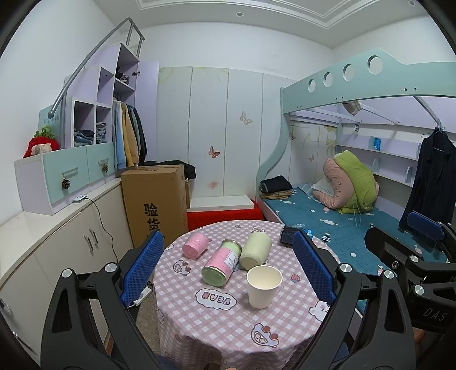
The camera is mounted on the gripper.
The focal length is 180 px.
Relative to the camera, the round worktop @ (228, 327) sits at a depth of 27.0 cm.
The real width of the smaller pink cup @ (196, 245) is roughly 6.5 cm.
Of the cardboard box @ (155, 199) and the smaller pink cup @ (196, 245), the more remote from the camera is the cardboard box.
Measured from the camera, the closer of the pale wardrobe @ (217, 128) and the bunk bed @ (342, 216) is the bunk bed.
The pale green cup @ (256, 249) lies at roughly 45.1 cm from the camera.
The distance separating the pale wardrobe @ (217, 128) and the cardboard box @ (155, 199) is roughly 104.6 cm.
